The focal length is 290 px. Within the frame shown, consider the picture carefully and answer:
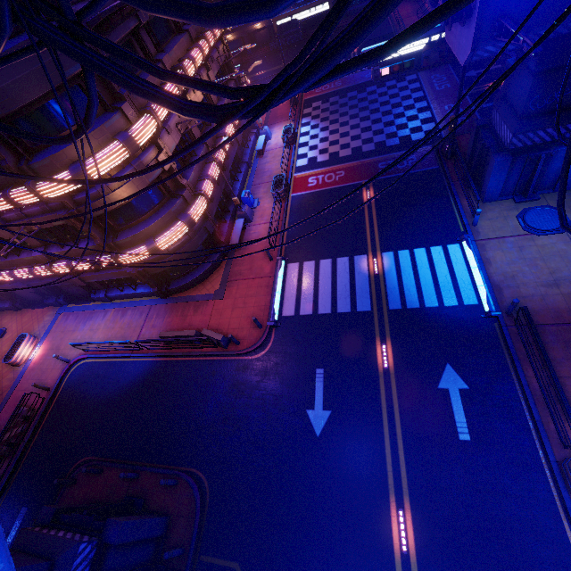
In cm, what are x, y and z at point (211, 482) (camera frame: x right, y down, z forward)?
(-321, 859, 1246)

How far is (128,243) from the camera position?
615 inches

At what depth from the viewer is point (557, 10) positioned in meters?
9.59

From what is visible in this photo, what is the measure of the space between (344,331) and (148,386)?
11452 millimetres

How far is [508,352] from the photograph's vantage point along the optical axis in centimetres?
1187

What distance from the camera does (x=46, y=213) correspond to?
47.3 feet

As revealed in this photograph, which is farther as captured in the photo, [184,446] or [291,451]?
[184,446]

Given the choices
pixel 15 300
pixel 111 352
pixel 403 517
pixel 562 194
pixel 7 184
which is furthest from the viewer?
pixel 15 300

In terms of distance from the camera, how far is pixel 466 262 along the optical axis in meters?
14.7

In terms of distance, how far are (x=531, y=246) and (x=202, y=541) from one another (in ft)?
64.5

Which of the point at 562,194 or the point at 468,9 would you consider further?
the point at 468,9

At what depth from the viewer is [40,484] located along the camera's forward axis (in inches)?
583

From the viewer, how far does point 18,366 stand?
20047 millimetres

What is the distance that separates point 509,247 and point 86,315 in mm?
27139

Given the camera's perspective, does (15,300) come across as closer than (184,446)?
No

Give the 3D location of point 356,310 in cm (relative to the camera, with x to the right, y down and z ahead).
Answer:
(374, 129, 1506)

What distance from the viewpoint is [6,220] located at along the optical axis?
604 inches

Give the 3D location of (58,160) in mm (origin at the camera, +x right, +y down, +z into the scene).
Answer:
(-9438, -5210, 11867)

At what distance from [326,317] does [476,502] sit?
9069 mm

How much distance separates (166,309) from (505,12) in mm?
21073

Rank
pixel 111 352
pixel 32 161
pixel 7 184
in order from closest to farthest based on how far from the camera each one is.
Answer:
pixel 32 161, pixel 7 184, pixel 111 352

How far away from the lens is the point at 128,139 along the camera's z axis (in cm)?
1230

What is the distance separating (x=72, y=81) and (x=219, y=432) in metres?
16.1
